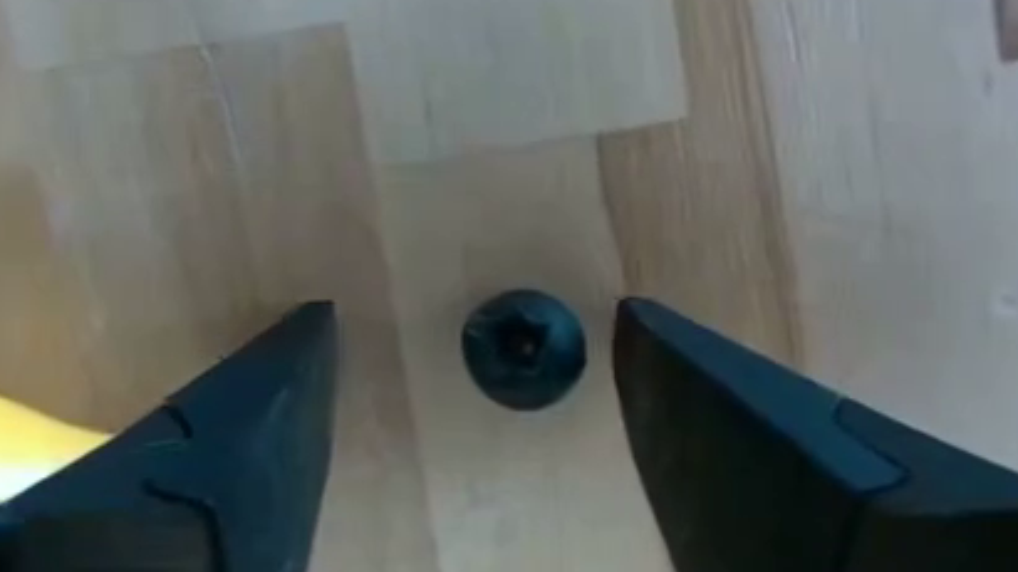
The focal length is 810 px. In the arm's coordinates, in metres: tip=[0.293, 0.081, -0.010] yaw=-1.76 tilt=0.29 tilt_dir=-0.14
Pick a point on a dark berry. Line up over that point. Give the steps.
Dark berry: at (523, 352)
Where the gripper would land: (493, 345)
Offset right in the image ≈ 0.004 m
Offset up in the image ≈ -0.001 m
Image right, in the arm's axes = (cos(yaw), sin(yaw)) = (cos(-1.76), sin(-1.76)) = (-0.188, -0.982)
Image up, in the arm's axes = (-sin(yaw), cos(yaw)) = (0.982, -0.188)
Move = offset right * image right + offset up * image up = 0.004 * (-0.188, -0.982) + (-0.001) * (0.982, -0.188) = (-0.002, -0.004) m
Target = tip + move = (0.293, 0.081) + (-0.002, -0.004) = (0.291, 0.077) m
Distance to move = sqrt((-0.002)^2 + (-0.004)^2) = 0.004 m
Lined up to begin with (within 0.02 m)? 0.004 < 0.02, so yes
